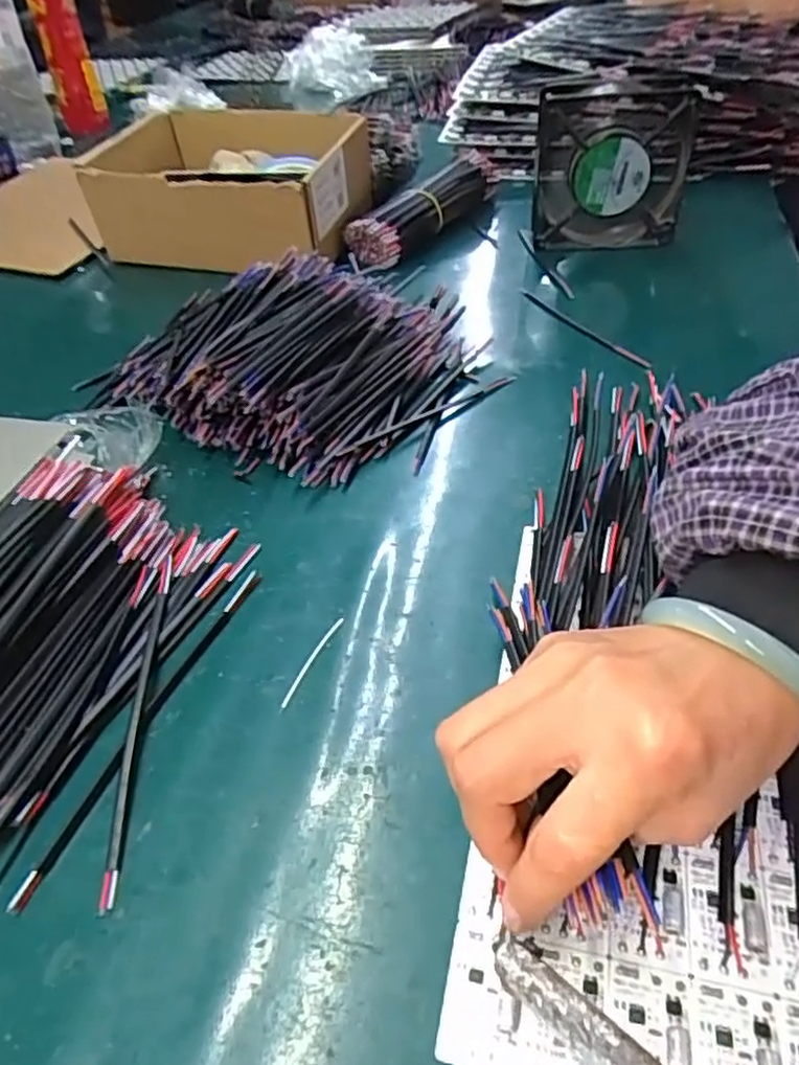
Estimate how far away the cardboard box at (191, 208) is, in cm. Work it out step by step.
Edges: (79, 186), (372, 186)
Real span: about 27.4 cm
Apparent span = 372 - 79 = 293 px
Focal length: about 700 px
Distance = focal length * real span / apparent span = 700 * 27.4 / 293 = 65.5 cm
